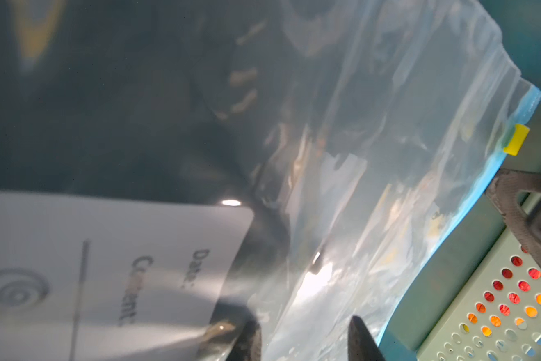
Q: If the small yellow slider at (515, 138) swapped spots with whatever lies at the centre of the frame, would the small yellow slider at (515, 138) head left or right?
A: Left
Q: If the gripper was sweeping leftward in the camera view to line up with the small yellow slider at (515, 138) and stopped now, which describes its error, stopped short or overshot?
A: Overshot
